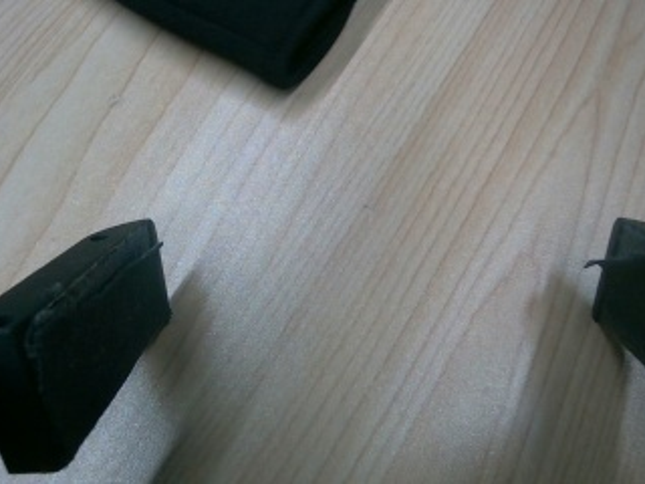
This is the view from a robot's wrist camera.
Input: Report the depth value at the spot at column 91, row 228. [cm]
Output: I'd say 10.8 centimeters.
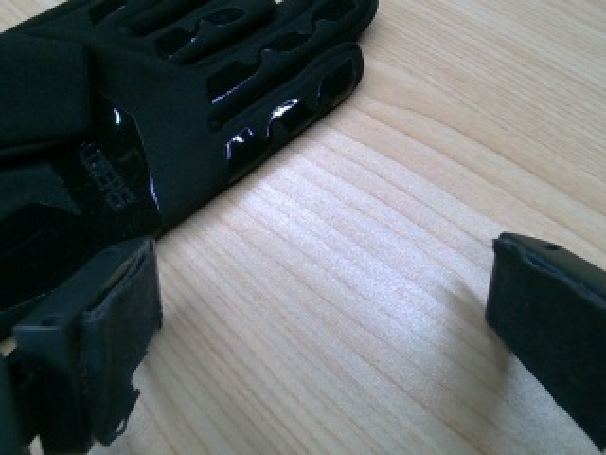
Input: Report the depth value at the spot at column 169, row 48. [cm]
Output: I'd say 13.2 centimeters.
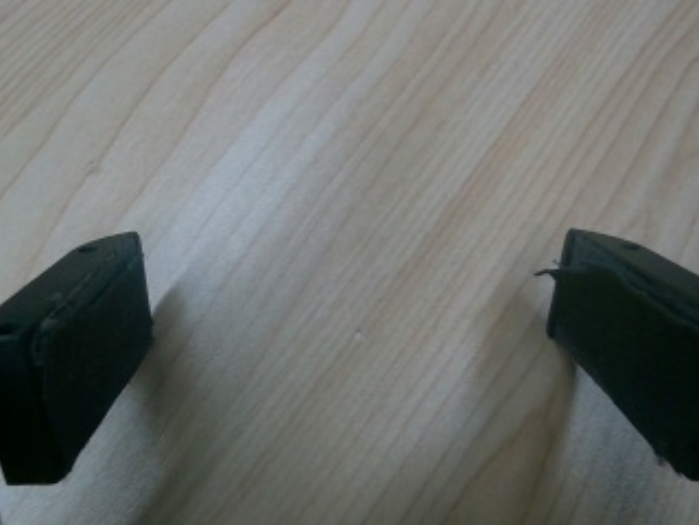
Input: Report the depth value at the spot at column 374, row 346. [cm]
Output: I'd say 9.9 centimeters.
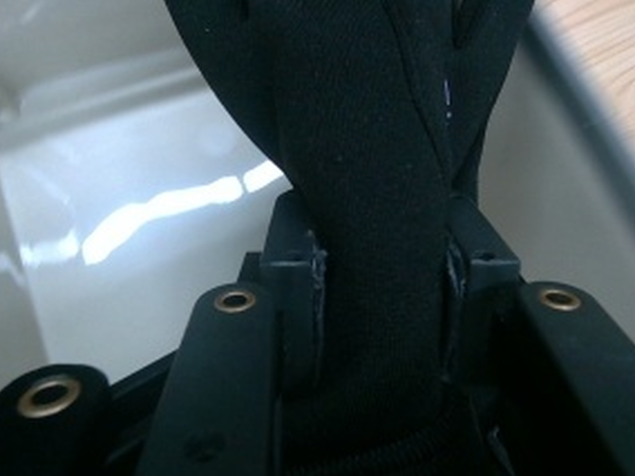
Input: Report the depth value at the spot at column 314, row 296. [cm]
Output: I'd say 8.5 centimeters.
